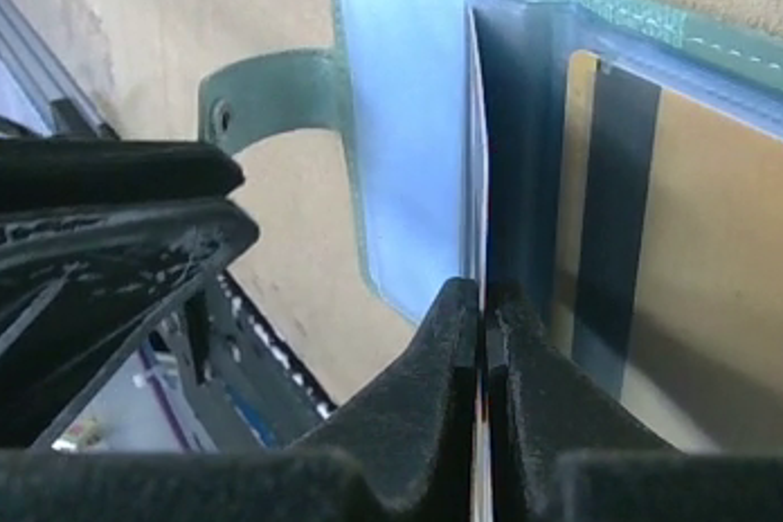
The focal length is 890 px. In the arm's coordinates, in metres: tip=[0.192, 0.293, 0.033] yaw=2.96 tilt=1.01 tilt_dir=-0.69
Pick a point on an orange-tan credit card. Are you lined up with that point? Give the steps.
Orange-tan credit card: at (745, 257)
Going straight down, the gripper lands at: (571, 259)
Error right in the image ≈ 0.037 m
Error up in the image ≈ 0.017 m
Image right, in the arm's axes = (cos(yaw), sin(yaw)) = (cos(2.96), sin(2.96)) = (-0.984, 0.181)
Image up, in the arm's axes = (-sin(yaw), cos(yaw)) = (-0.181, -0.984)
Move = error right × image right + error up × image up = 0.037 × (-0.984, 0.181) + 0.017 × (-0.181, -0.984) = (-0.039, -0.010) m
Target = tip + move = (0.192, 0.293) + (-0.039, -0.010) = (0.153, 0.283) m
Distance to move = √((-0.039)² + (-0.010)²) = 0.040 m
Lined up (within 0.02 m)? 0.040 ≥ 0.02, so no
